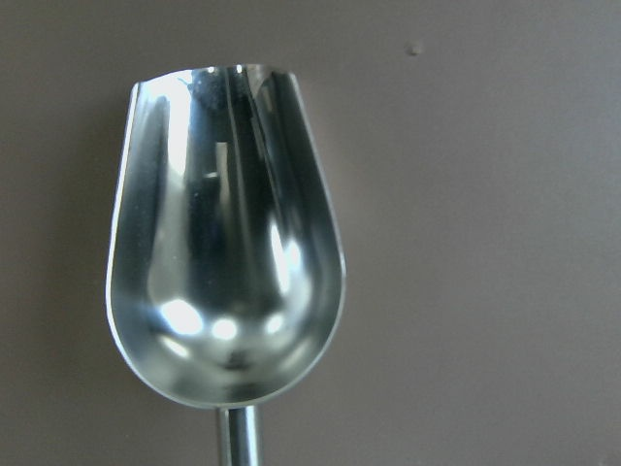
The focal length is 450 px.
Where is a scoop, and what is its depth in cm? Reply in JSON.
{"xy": [225, 282], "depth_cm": 18.7}
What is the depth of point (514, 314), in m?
0.215
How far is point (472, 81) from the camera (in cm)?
20.1
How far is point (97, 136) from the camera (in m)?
0.204
